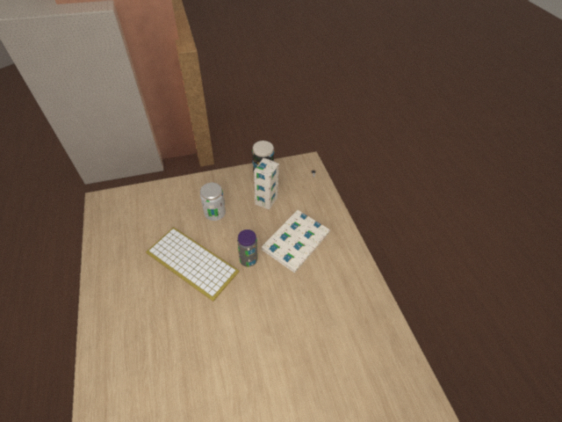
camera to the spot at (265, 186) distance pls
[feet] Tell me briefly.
Maybe 4.1 feet.
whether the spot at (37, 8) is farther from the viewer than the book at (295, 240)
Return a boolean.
True
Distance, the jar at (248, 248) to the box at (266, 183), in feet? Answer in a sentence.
It's about 0.9 feet.
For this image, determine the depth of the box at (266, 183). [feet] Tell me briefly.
Close to 4.0 feet.
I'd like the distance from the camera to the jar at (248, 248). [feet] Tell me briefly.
About 3.5 feet.
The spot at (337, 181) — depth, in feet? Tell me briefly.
Close to 8.0 feet.
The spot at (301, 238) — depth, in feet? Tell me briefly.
Depth: 4.1 feet.
